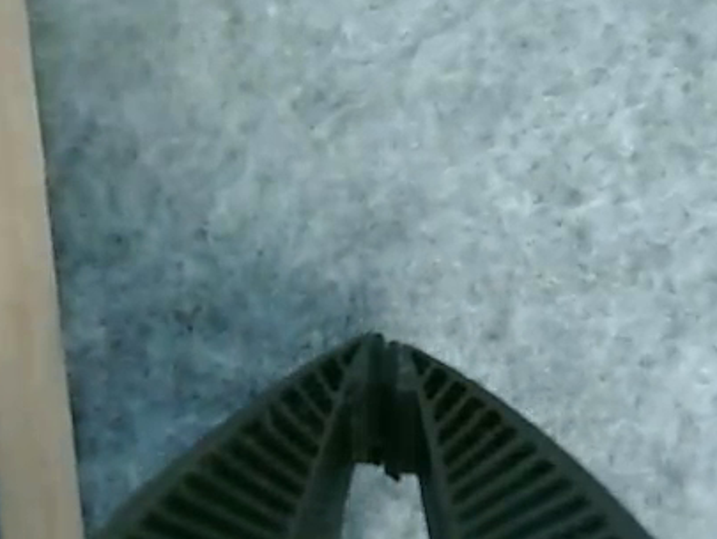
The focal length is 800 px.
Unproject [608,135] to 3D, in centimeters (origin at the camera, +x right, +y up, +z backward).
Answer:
(4.4, 2.4, -13.8)

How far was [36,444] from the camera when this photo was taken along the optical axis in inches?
5.46

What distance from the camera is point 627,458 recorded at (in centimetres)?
13.3

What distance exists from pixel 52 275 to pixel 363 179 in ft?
0.186

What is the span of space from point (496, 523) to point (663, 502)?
0.187 feet

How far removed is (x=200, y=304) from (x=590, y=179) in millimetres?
72

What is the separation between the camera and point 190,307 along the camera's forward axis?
5.71 inches

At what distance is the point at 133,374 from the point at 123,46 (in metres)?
0.060

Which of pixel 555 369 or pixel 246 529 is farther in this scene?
pixel 555 369

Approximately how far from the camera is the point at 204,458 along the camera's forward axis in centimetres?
9.9

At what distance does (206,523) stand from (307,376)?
0.095ft

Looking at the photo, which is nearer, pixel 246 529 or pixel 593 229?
pixel 246 529

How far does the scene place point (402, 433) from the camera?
115mm

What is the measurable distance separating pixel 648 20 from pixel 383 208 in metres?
0.059

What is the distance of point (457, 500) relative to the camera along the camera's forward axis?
9.3 cm

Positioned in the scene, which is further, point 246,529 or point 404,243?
point 404,243

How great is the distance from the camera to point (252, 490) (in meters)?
0.096

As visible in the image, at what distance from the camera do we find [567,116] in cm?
13.9

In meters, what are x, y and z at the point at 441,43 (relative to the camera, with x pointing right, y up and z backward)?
(0.015, 0.041, -0.143)

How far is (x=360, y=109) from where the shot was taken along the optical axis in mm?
144

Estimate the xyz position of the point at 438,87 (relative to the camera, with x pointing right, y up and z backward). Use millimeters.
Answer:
(14, 33, -142)
